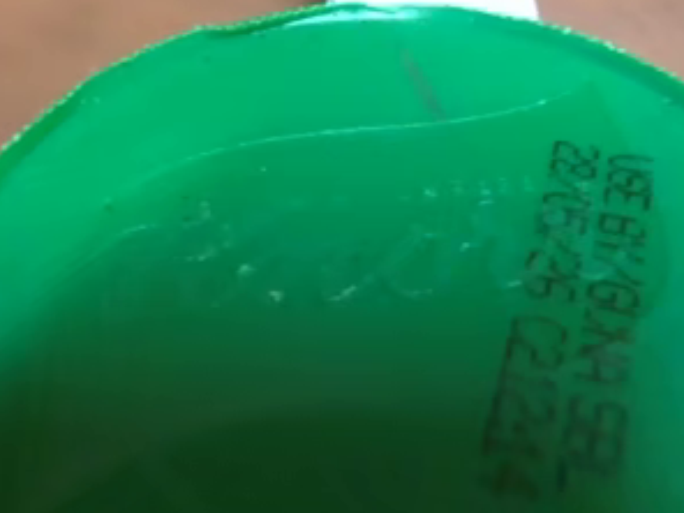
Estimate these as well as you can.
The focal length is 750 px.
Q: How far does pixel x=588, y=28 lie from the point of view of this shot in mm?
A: 438 mm
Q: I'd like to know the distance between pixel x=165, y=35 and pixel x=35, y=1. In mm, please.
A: 88 mm
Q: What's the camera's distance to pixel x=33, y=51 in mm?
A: 450 mm
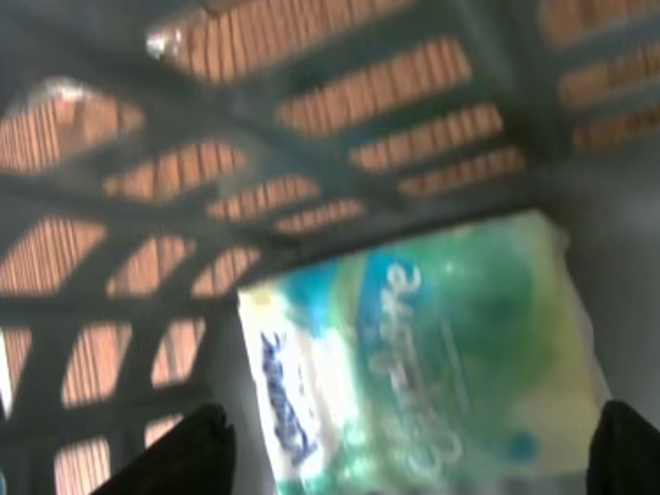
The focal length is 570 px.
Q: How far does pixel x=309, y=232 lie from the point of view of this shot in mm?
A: 139 mm
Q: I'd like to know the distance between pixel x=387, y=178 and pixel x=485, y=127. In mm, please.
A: 24 mm
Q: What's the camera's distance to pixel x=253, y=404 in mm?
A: 156 mm
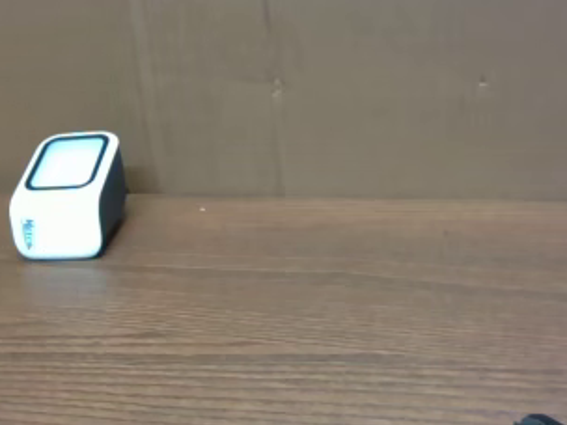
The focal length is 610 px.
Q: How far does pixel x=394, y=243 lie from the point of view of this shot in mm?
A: 543 mm
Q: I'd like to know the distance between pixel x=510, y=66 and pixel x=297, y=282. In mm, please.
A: 272 mm
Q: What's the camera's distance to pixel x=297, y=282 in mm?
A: 494 mm
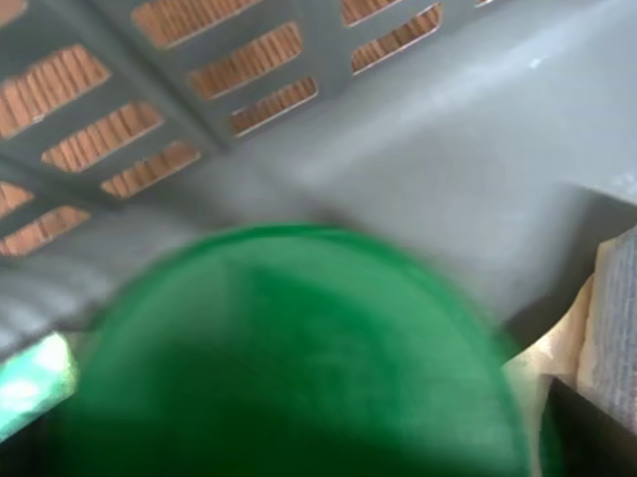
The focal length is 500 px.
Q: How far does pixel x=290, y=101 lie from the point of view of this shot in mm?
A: 135 mm
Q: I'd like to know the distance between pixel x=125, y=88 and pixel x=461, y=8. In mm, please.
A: 87 mm
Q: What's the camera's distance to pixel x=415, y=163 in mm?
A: 148 mm
